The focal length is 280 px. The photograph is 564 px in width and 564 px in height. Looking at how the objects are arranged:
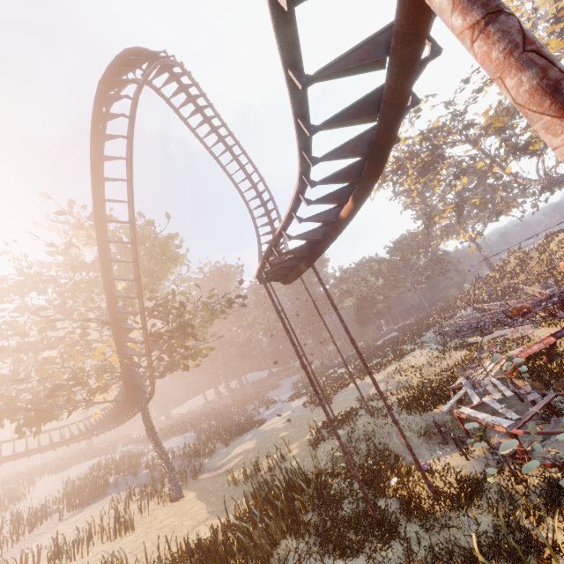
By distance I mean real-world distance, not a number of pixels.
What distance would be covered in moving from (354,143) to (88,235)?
1847 centimetres

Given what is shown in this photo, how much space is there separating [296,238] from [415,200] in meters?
65.4

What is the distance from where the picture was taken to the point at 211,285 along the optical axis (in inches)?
2872

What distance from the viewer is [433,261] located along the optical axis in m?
65.9

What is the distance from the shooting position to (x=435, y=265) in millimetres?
66812

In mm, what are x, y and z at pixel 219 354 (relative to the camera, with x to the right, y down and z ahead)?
(-12971, 15179, 58875)

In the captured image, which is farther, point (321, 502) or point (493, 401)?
point (493, 401)

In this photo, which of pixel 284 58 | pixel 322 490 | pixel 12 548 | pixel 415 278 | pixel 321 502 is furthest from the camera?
pixel 415 278

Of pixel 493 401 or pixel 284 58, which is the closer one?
pixel 284 58

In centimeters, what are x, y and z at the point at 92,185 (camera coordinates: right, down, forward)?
(-810, -414, 1209)

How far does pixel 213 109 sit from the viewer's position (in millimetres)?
18750

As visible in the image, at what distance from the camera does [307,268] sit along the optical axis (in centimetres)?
963

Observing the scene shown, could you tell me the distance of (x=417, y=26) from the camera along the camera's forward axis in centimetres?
279

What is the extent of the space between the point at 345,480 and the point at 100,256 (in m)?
14.1

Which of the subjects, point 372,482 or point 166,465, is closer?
point 372,482

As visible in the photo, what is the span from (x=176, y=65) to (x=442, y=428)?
2251 centimetres

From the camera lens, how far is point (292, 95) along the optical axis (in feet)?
13.0

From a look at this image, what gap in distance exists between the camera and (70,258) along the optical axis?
58.1ft

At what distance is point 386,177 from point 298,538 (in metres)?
37.4

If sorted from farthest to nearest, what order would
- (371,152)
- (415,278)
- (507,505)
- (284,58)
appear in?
1. (415,278)
2. (507,505)
3. (371,152)
4. (284,58)

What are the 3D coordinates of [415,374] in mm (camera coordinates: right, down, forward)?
(10297, 7103, 21750)

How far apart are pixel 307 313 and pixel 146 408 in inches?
2161

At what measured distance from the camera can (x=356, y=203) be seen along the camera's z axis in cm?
649
